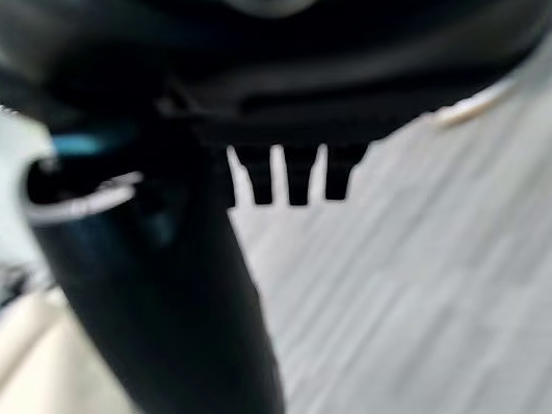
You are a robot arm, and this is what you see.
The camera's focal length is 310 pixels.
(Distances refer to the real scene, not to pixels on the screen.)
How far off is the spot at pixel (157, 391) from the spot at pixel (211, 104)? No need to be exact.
Around 66 mm.
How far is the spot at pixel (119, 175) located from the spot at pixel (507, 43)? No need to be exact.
It comes to 79 mm.
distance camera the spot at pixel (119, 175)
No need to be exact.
It's about 66 mm away.
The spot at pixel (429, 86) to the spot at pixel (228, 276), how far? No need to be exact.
58 mm
